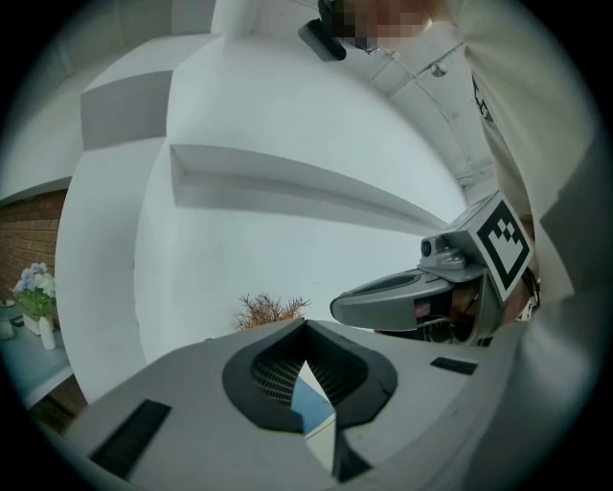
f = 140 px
Please give distance of the point at (432, 250) from the point at (325, 240). I need it in m.
Answer:
0.524 m
From this vantage point, how far off is the point at (314, 110) in m?
Answer:
0.516 m
Of the point at (325, 240) and the point at (432, 250), which is a longer way from the camera?
Answer:
The point at (325, 240)
How far away does the point at (214, 172) sit from the point where this was shot in m?
Answer:
0.459 m
i need the depth for the point at (298, 328)
I need it in m.
Answer:
0.094 m
What's the z-distance of the point at (224, 198) from the camera in m?
Answer:
0.478 m
Range to the point at (270, 282) in m?
Answer:
0.519 m
